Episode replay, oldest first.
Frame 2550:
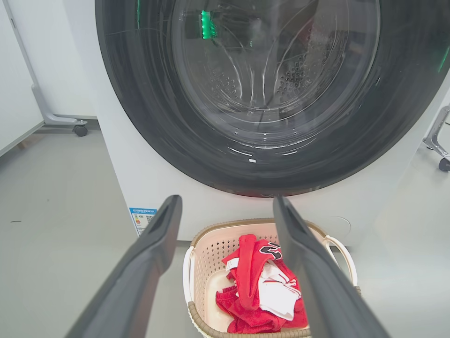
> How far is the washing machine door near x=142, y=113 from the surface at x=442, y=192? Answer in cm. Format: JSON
{"answer_cm": 123.1}
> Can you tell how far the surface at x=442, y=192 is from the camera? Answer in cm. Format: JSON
{"answer_cm": 93.3}
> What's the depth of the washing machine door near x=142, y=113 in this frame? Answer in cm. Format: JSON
{"answer_cm": 38.3}
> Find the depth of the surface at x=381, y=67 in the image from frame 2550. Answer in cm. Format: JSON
{"answer_cm": 32.6}
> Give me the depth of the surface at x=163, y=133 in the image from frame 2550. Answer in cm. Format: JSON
{"answer_cm": 39.7}
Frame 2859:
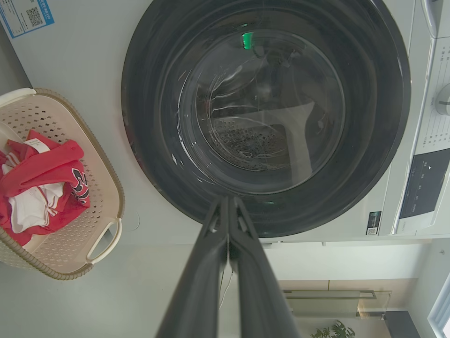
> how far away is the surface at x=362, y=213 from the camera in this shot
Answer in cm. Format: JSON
{"answer_cm": 50.6}
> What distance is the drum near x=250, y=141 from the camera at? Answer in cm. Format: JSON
{"answer_cm": 47.0}
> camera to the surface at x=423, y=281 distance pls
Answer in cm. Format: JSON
{"answer_cm": 271.1}
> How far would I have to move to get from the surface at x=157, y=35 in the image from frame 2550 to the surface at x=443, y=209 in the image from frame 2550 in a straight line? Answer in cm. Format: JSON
{"answer_cm": 115.9}
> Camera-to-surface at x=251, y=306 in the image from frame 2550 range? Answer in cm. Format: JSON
{"answer_cm": 34.0}
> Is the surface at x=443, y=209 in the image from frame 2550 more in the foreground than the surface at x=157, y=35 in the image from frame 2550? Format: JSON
{"answer": false}
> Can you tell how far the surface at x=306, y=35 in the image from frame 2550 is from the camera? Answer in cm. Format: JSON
{"answer_cm": 34.7}
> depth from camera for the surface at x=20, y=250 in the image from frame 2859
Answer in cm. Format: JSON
{"answer_cm": 29.2}
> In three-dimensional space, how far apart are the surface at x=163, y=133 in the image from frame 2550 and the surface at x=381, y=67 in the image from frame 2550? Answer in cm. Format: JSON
{"answer_cm": 35.1}
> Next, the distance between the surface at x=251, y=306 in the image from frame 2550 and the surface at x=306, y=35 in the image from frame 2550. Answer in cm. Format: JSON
{"answer_cm": 42.2}
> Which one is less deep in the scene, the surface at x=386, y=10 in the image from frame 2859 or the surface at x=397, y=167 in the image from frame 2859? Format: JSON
{"answer": "surface at x=386, y=10 in the image from frame 2859"}
